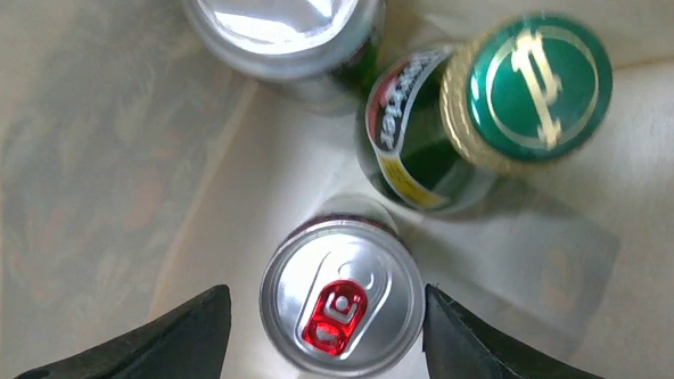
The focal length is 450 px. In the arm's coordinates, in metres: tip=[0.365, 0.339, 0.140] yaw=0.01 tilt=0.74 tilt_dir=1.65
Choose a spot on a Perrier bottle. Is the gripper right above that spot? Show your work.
Perrier bottle: at (504, 103)
Where the gripper would land: (323, 297)
Offset right in the picture ≈ 0.039 m
Offset up in the picture ≈ 0.052 m
Picture right, in the arm's axes = (cos(yaw), sin(yaw)) = (cos(0.01), sin(0.01)) = (1.000, 0.010)
Picture up, in the arm's axes = (-sin(yaw), cos(yaw)) = (-0.010, 1.000)
Move = offset right * picture right + offset up * picture up = 0.039 * (1.000, 0.010) + 0.052 * (-0.010, 1.000) = (0.038, 0.052) m
Goal = tip + move = (0.365, 0.339) + (0.038, 0.052) = (0.403, 0.391) m
Distance to move = sqrt(0.038^2 + 0.052^2) = 0.064 m
Lined up (within 0.02 m)? 0.064 >= 0.02, so no
